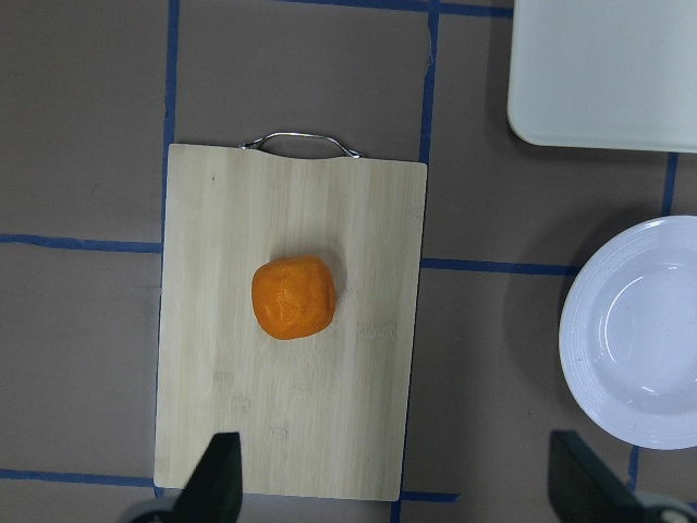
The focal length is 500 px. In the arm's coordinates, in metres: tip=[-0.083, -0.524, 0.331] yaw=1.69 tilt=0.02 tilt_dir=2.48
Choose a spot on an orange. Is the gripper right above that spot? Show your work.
Orange: pixel (294, 296)
Spot straight below the gripper: (359, 292)
Error right in the picture ~ -0.055 m
Error up in the picture ~ 0.008 m
Picture right, in the arm's axes = (cos(yaw), sin(yaw)) = (cos(1.69), sin(1.69)) = (-0.119, 0.993)
Picture up, in the arm's axes = (-sin(yaw), cos(yaw)) = (-0.993, -0.119)
Move = error right * picture right + error up * picture up = -0.055 * (-0.119, 0.993) + 0.008 * (-0.993, -0.119) = (-0.001, -0.056) m
Goal = tip + move = (-0.083, -0.524) + (-0.001, -0.056) = (-0.084, -0.580) m
Length of the move = sqrt((-0.001)**2 + (-0.056)**2) = 0.056 m
Lined up (within 0.02 m)? 0.056 >= 0.02, so no
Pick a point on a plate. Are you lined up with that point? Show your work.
Plate: pixel (627, 331)
Spot straight below the gripper: (359, 292)
Error right in the picture ~ 0.264 m
Error up in the picture ~ -0.042 m
Picture right, in the arm's axes = (cos(yaw), sin(yaw)) = (cos(1.69), sin(1.69)) = (-0.119, 0.993)
Picture up, in the arm's axes = (-sin(yaw), cos(yaw)) = (-0.993, -0.119)
Move = error right * picture right + error up * picture up = 0.264 * (-0.119, 0.993) + (-0.042) * (-0.993, -0.119) = (0.010, 0.267) m
Goal = tip + move = (-0.083, -0.524) + (0.010, 0.267) = (-0.073, -0.257) m
Length of the move = sqrt(0.010**2 + 0.267**2) = 0.267 m
Lined up (within 0.02 m)? 0.267 >= 0.02, so no
